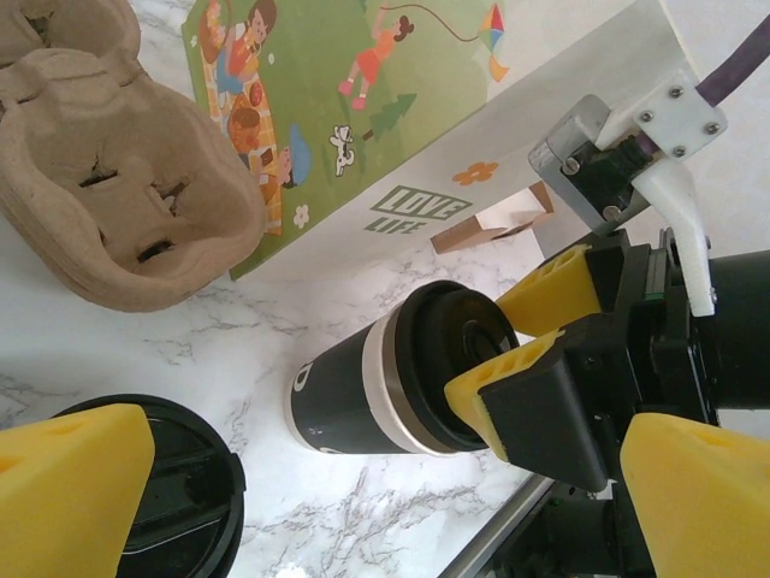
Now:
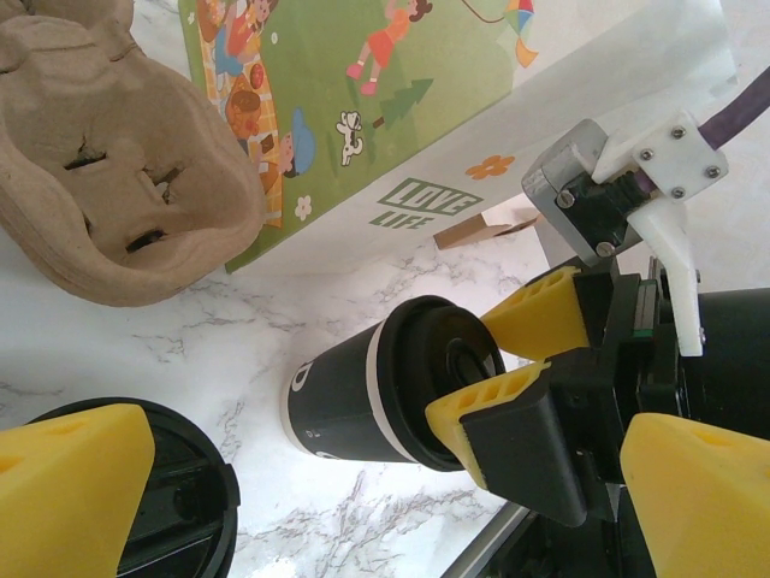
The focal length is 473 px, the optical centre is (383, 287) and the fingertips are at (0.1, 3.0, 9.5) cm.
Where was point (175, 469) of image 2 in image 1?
[185, 457]
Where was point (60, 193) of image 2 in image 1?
[77, 208]
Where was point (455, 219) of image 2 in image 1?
[447, 223]
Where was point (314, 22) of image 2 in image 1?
[307, 43]
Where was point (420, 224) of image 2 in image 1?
[413, 229]
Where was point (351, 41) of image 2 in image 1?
[342, 60]
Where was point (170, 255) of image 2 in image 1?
[177, 263]
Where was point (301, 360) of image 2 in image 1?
[302, 362]
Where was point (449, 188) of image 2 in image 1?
[438, 194]
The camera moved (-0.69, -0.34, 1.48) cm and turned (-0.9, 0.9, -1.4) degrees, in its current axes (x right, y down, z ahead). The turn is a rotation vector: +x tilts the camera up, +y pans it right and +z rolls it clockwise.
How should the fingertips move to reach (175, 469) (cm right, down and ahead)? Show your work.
In image 1: (185, 457)
Lens distortion: small
Corrected for the turn = (185, 457) rotated by (0.9, -0.9, 1.4) degrees = (173, 445)
Shift in y = 445 − 469 = -24 px
Pixels from centre = 445 − 287 = 158 px
Depth = (focal length × move down − pixels from centre × move ahead) ÷ shift = (473 × (-0.34) − 158 × 1.48) ÷ (-24) = (-160.82 − 233.84) ÷ (-24) = -394.66 ÷ (-24) = 16.4 cm
Right of the camera ≈ -7.4 cm
Down from the camera ≈ 6.4 cm
From the fingertips = (right, down, depth) − fingertips = (-7.4, 6.4, 16.4) − (0.1, 3.0, 9.5) = (-7.5, 3.4, 6.9) cm
Between the fingers? no
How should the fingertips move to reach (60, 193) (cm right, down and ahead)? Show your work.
In image 1: (77, 208)
Lens distortion: small
Corrected for the turn = (77, 208) rotated by (0.9, -0.9, 1.4) degrees = (68, 192)
Shift in x = 68 − 60 = 8 px, too small to triangulate
Depth ≈ 17.9 cm
Right of the camera ≈ -12.4 cm
Down from the camera ≈ -3.6 cm
From the fingertips = (right, down, depth) − fingertips = (-12.4, -3.6, 17.9) − (0.1, 3.0, 9.5) = (-12.5, -6.6, 8.4) cm
Between the fingers? no
